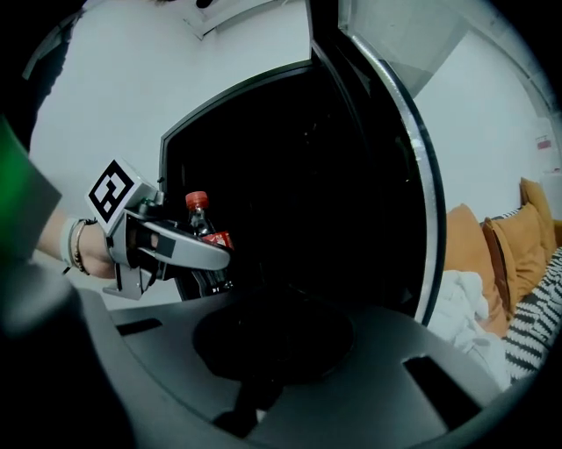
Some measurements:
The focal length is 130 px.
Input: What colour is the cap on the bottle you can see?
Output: Red.
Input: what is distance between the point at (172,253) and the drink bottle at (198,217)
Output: About 65 mm
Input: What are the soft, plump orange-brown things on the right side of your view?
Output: They are cushions.
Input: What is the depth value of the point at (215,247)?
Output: About 116 mm
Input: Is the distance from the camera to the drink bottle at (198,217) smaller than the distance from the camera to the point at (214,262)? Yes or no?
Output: No
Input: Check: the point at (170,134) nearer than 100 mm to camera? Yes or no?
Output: No
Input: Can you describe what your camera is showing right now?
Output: A gripper with a black-and-white square marker beside it is at a dark, open cabinet-like space next to a bottle, with a person's arm on the left and a seating area with cushions on the right.
